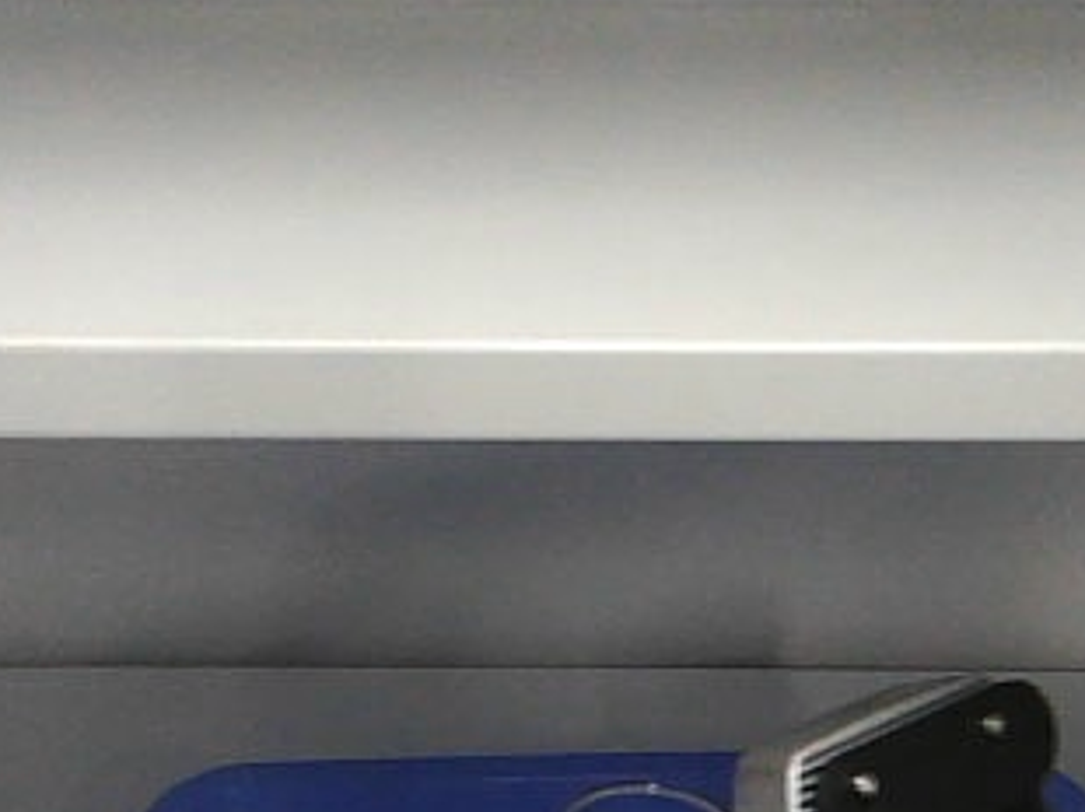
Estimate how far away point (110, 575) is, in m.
0.734
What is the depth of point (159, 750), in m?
0.685
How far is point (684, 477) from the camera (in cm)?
71.9
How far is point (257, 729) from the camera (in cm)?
70.0
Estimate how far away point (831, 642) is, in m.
0.752
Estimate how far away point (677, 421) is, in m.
0.313
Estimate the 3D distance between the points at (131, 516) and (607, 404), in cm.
45.0
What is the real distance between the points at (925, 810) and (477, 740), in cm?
33.2
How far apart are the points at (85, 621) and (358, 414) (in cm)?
46.3
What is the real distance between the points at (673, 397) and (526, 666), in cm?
44.6
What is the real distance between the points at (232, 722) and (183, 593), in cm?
7.1
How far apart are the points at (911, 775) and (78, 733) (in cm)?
41.5
